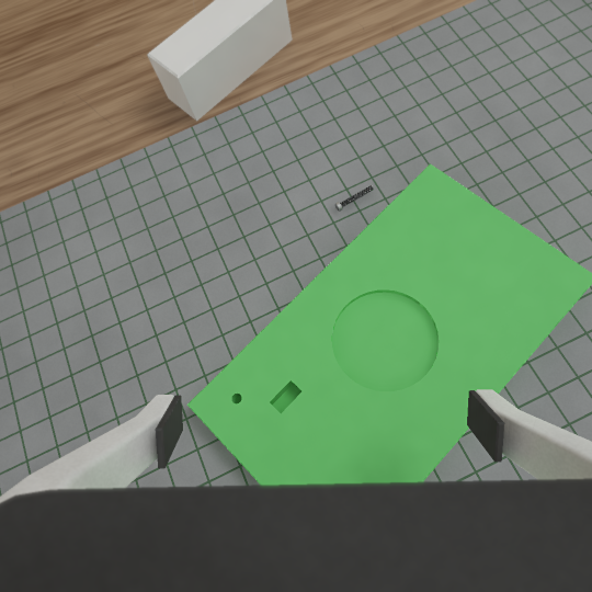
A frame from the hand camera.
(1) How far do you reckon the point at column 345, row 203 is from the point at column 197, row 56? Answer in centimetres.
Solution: ~11.2 centimetres
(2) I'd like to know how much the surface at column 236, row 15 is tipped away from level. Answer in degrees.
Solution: ~0 deg
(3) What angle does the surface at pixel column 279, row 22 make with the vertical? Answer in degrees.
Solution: ~0 deg
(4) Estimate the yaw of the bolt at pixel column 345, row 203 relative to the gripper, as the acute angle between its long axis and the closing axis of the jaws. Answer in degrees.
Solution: ~29 deg
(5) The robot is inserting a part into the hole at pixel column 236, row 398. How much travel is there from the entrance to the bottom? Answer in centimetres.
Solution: ~0.6 centimetres
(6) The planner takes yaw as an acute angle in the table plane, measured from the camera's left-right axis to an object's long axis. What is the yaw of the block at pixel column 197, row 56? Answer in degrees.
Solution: ~45 deg
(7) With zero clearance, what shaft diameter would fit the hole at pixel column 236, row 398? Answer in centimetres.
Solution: ~0.5 centimetres
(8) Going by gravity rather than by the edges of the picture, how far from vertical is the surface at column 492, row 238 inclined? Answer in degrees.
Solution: ~90 deg
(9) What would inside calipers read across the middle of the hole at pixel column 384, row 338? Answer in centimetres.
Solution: ~4.8 centimetres
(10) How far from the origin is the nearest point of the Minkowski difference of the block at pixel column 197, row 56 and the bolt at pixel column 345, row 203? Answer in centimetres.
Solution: ~10.1 centimetres
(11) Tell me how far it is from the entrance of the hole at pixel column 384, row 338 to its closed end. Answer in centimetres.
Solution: ~0.3 centimetres
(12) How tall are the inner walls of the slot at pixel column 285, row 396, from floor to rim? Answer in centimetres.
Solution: ~0.7 centimetres
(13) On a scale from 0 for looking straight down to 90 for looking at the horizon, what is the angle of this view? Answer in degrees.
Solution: ~23 deg
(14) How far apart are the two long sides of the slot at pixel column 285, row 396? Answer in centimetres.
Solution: ~0.7 centimetres
